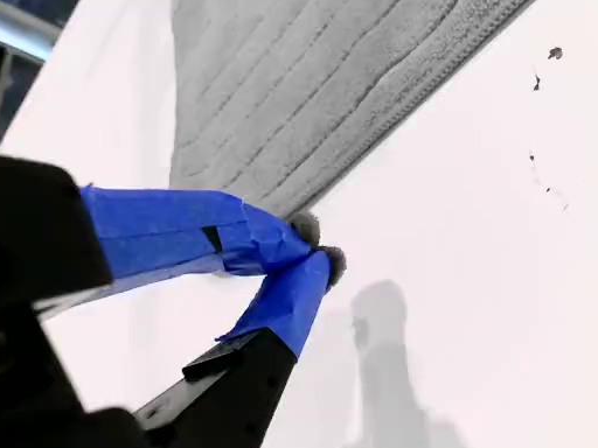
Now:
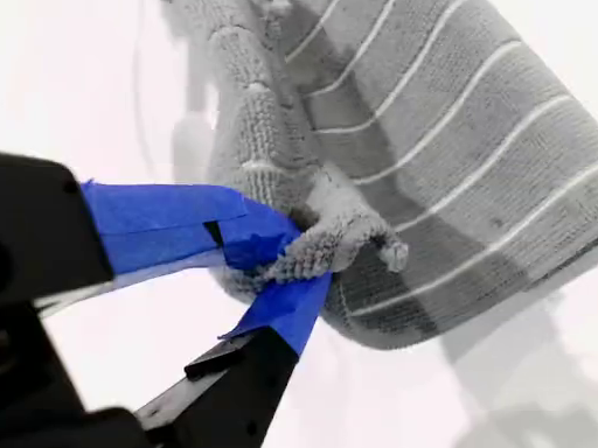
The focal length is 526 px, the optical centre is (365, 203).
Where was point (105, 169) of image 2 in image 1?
[92, 122]
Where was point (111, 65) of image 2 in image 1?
[128, 35]
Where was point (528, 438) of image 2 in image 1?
hidden
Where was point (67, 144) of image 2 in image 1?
[80, 100]
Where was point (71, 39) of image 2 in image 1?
[116, 15]
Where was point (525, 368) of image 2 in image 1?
hidden
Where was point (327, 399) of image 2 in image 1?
[141, 350]
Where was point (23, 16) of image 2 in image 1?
out of view
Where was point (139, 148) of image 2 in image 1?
[118, 104]
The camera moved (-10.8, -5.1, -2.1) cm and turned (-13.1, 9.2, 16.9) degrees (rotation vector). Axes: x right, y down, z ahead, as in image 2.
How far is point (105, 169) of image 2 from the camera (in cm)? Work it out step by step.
Same point in image 1: (92, 122)
Lens distortion: small
With the camera's turn undone = (92, 122) rotated by (13.1, -9.2, -16.9) degrees = (-76, 90)
Parallax in x = -76 - 105 = -181 px
Pixels from centre = -76 - 365 = -441 px
Depth = (focal length * move right - pixels from centre * move ahead) / parallax = (526 * (-10.8) - (-441) * (-2.1)) / (-181) = (-5680.8 - 926.1) / (-181) = -6606.9 / (-181) = 36.5 cm
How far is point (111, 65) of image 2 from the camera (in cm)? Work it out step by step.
Same point in image 1: (128, 35)
Lens distortion: small
With the camera's turn undone = (128, 35) rotated by (13.1, -9.2, -16.9) degrees = (-80, -25)
Parallax in x = -80 - 111 = -191 px
Pixels from centre = -80 - 365 = -445 px
Depth = (focal length * move right - pixels from centre * move ahead) / parallax = (526 * (-10.8) - (-445) * (-2.1)) / (-191) = (-5680.8 - 934.5) / (-191) = -6615.3 / (-191) = 34.6 cm
